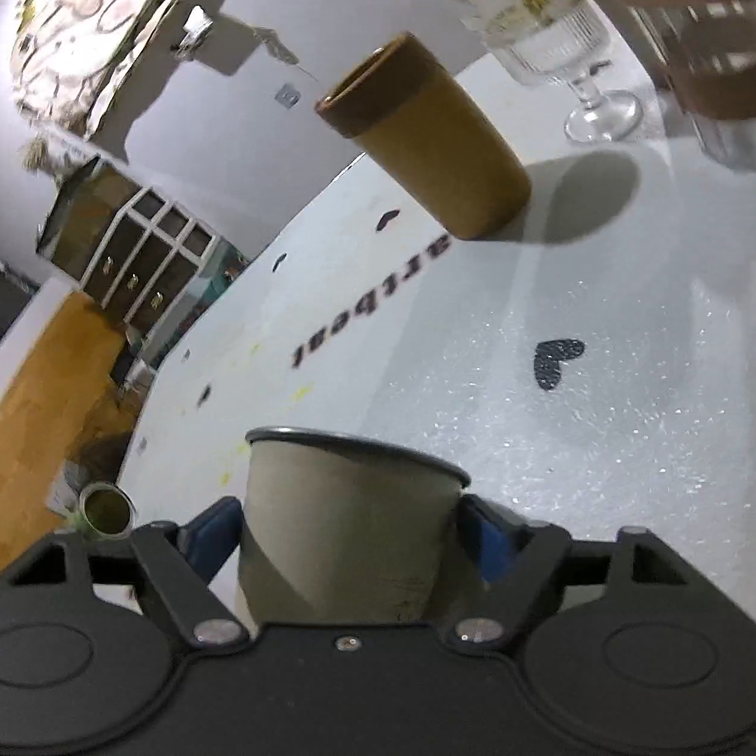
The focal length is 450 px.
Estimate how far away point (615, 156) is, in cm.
19.2
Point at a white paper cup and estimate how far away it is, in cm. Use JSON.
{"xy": [347, 519], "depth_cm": 10.5}
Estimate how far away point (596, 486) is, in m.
0.131
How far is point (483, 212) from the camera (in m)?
0.240
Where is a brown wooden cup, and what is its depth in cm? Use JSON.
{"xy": [401, 104], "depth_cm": 19.1}
